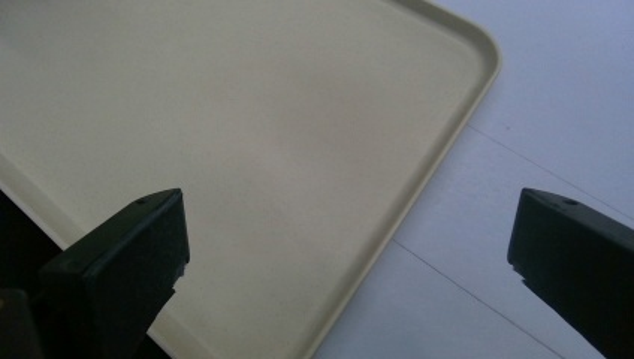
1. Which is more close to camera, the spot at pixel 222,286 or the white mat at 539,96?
the spot at pixel 222,286
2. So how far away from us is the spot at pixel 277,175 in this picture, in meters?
0.193 meters
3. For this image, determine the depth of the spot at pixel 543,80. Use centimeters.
21.7 centimeters
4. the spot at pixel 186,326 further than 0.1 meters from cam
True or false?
true
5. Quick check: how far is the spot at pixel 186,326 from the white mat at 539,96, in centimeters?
25.3 centimeters
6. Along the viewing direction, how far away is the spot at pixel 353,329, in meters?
0.162 meters
